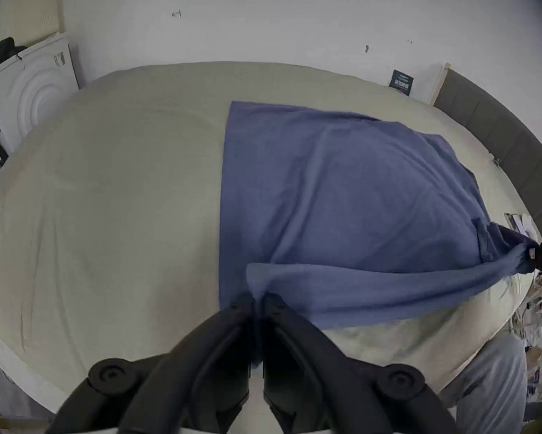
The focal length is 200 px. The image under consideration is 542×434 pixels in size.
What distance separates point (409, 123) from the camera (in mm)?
517

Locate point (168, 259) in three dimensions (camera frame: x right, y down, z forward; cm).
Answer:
(-10.2, 4.3, 18.3)

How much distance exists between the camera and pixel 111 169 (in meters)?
0.24

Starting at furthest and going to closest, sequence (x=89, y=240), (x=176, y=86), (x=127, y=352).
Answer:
(x=176, y=86), (x=89, y=240), (x=127, y=352)

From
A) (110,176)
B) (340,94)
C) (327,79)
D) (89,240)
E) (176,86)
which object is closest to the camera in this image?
(89,240)

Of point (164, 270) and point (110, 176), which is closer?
point (164, 270)

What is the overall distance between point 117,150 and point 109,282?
0.776ft

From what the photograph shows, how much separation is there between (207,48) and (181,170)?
35.12 inches

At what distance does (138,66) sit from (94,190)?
980 mm

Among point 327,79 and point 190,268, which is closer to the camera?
point 190,268

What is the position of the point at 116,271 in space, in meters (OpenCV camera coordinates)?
(-0.159, 0.059, 0.163)

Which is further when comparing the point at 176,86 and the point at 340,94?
the point at 340,94

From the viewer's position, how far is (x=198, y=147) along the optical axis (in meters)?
0.29

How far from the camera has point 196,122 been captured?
332 millimetres

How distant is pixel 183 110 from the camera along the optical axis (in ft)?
1.18

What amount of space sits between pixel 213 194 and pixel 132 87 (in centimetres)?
61.4

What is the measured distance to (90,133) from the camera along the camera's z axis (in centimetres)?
29.6

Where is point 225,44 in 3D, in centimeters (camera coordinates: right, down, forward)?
(-20.6, -82.1, 71.0)

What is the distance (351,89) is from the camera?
2.069 ft

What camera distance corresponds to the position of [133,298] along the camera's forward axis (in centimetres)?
15.3

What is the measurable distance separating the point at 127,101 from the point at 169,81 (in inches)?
6.80

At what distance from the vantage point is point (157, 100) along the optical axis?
0.40 metres

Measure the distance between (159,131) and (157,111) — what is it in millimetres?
103
